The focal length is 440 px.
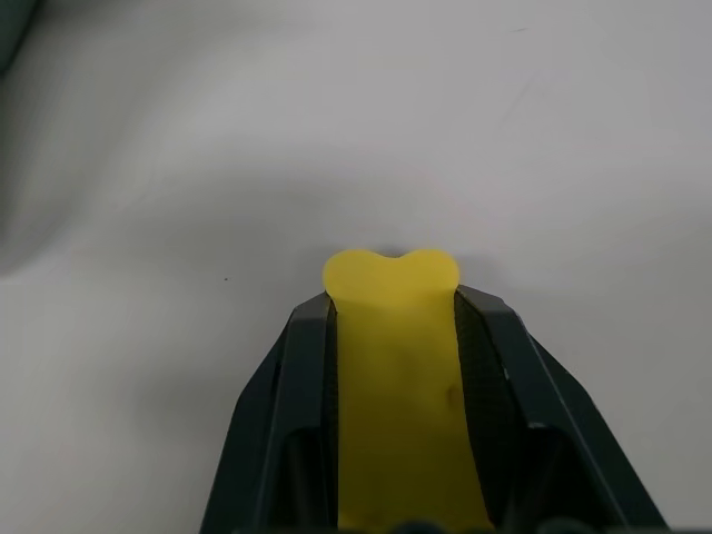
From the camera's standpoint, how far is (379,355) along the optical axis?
0.293 ft

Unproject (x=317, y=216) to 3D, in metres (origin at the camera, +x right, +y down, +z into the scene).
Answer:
(-0.010, -0.015, 0.131)

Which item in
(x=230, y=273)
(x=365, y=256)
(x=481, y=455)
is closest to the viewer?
(x=481, y=455)

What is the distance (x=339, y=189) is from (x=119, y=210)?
0.067 m

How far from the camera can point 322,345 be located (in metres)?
0.071

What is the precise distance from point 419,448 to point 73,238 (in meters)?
0.112

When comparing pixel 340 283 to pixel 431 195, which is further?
pixel 431 195

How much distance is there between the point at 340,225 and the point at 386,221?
0.044 feet

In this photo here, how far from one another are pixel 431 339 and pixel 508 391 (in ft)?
0.089

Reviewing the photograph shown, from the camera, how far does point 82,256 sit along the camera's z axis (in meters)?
0.126

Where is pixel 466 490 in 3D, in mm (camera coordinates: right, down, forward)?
(22, 41, 80)

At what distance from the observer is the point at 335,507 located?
0.068 m

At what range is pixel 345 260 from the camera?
9.8cm

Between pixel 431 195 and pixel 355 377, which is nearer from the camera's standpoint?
pixel 355 377

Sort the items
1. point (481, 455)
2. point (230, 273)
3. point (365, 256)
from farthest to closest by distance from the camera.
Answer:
point (230, 273) > point (365, 256) > point (481, 455)

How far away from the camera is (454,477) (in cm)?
8.1

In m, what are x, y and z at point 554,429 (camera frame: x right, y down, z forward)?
(0.028, 0.023, 0.060)

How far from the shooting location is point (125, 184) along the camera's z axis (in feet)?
0.439

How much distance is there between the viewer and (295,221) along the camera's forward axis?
0.130 metres

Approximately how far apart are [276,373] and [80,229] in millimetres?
94

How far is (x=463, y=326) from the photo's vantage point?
3.38 inches

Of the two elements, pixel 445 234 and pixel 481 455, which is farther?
pixel 445 234
